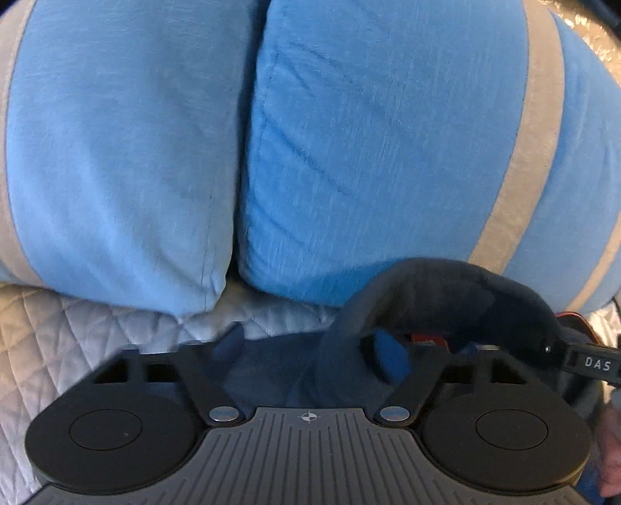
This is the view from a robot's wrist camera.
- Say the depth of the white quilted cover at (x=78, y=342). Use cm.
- 18.2 centimetres
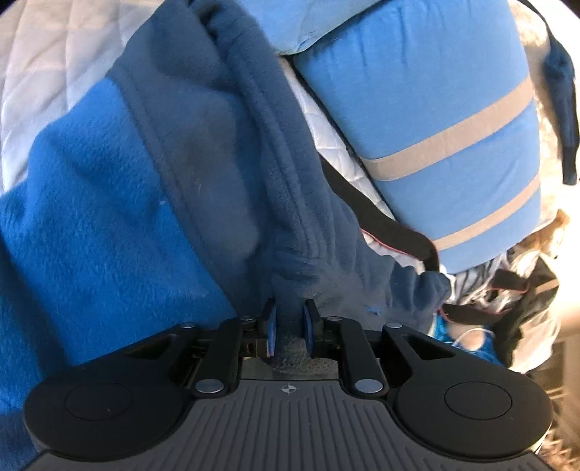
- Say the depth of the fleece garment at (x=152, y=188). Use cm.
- 11.1 centimetres
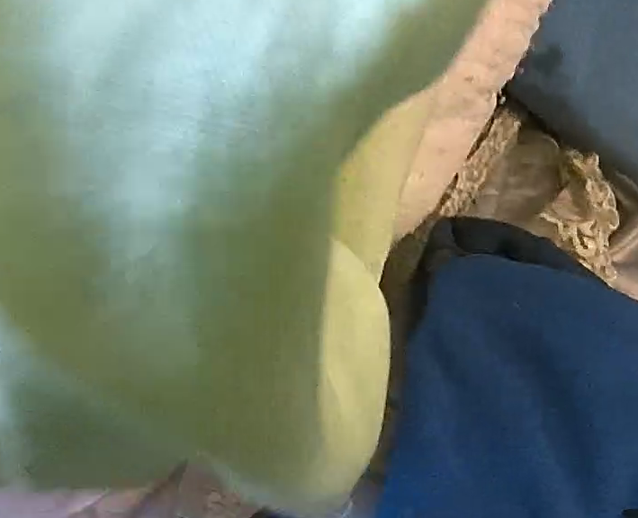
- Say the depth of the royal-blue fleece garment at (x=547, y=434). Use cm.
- 22.2 centimetres
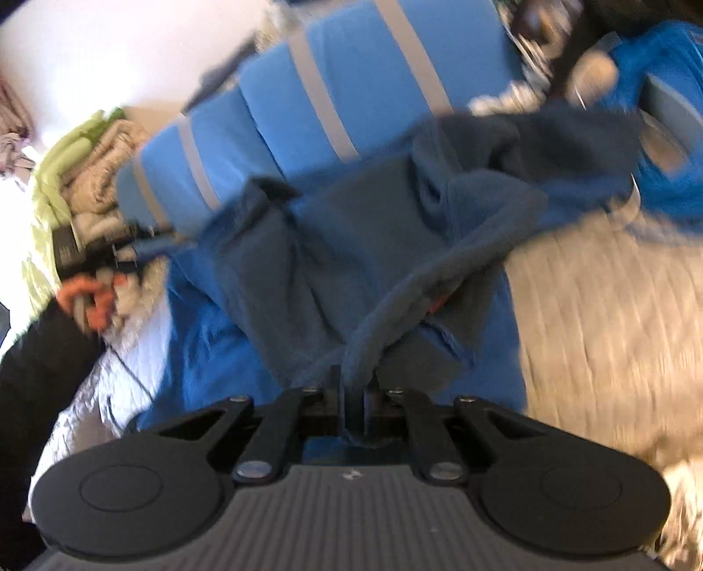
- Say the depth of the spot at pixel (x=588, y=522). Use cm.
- 3.4 centimetres
